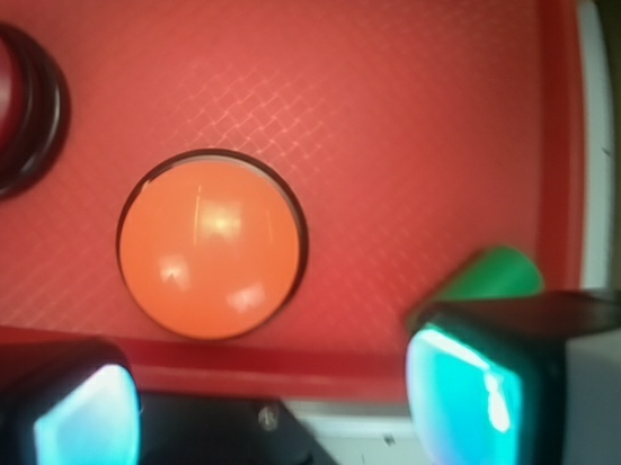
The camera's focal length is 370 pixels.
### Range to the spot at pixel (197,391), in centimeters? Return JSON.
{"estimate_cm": 16.0}

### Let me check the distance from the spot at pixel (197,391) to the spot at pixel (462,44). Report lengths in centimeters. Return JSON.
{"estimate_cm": 22.1}

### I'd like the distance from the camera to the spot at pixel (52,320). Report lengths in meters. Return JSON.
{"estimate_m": 0.161}

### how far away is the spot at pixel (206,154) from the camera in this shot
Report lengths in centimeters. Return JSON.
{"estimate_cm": 15.0}

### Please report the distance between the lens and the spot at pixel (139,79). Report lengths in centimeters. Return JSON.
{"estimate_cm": 16.8}

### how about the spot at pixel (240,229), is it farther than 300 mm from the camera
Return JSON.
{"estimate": false}

